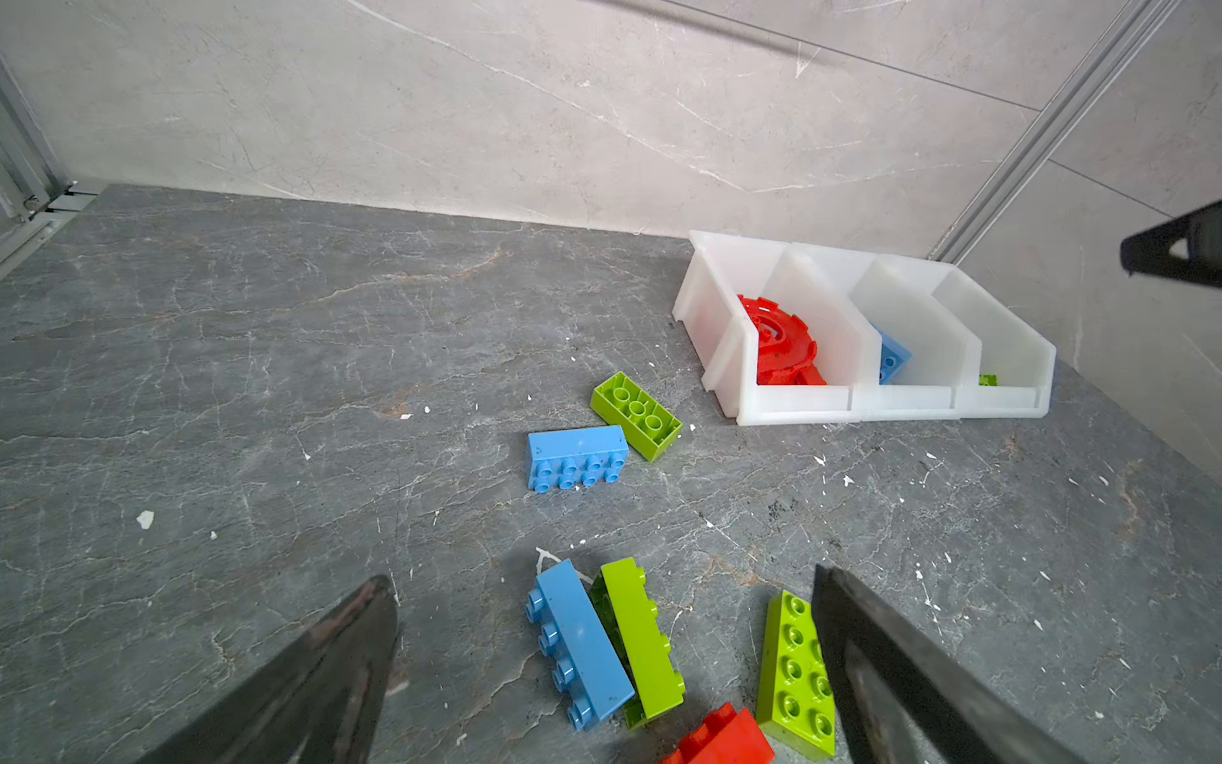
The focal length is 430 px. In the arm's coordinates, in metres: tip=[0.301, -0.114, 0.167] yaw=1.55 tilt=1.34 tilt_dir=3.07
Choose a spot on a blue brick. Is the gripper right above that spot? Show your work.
Blue brick: at (587, 675)
Spot straight below the gripper: (537, 759)
Error right in the picture ≈ 0.017 m
Error up in the picture ≈ 0.022 m
Picture right, in the arm's axes = (cos(yaw), sin(yaw)) = (cos(1.55), sin(1.55)) = (0.021, 1.000)
Picture up, in the arm's axes = (-sin(yaw), cos(yaw)) = (-1.000, 0.021)
Move = error right × picture right + error up × picture up = 0.017 × (0.021, 1.000) + 0.022 × (-1.000, 0.021) = (-0.022, 0.017) m
New position = tip + move = (0.301, -0.114) + (-0.022, 0.017) = (0.279, -0.097) m
Length of the move = √((-0.022)² + 0.017²) = 0.028 m
Lined up (within 0.02 m)? 0.028 ≥ 0.02, so no
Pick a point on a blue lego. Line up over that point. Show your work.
Blue lego: at (570, 454)
Spot straight below the gripper: (537, 759)
Error right in the picture ≈ 0.000 m
Error up in the picture ≈ 0.130 m
Picture right, in the arm's axes = (cos(yaw), sin(yaw)) = (cos(1.55), sin(1.55)) = (0.021, 1.000)
Picture up, in the arm's axes = (-sin(yaw), cos(yaw)) = (-1.000, 0.021)
Move = error right × picture right + error up × picture up = 0.000 × (0.021, 1.000) + 0.130 × (-1.000, 0.021) = (-0.130, 0.003) m
New position = tip + move = (0.301, -0.114) + (-0.130, 0.003) = (0.171, -0.111) m
Length of the move = √((-0.130)² + 0.003²) = 0.130 m
Lined up before the move (within 0.02 m)? 0.130 ≥ 0.02, so no
